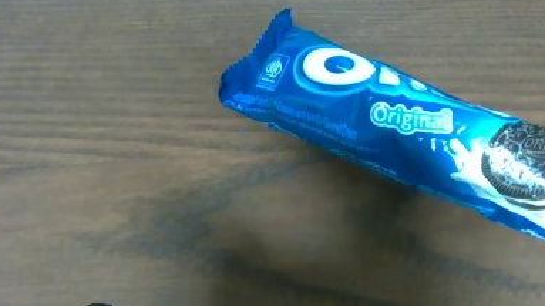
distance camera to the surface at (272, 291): 19.4 centimetres
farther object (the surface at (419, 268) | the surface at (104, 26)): the surface at (104, 26)
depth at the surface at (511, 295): 17.9 centimetres
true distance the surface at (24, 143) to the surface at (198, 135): 8.5 centimetres
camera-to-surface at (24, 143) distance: 23.8 centimetres
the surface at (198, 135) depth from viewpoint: 22.8 centimetres
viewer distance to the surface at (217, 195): 21.4 centimetres
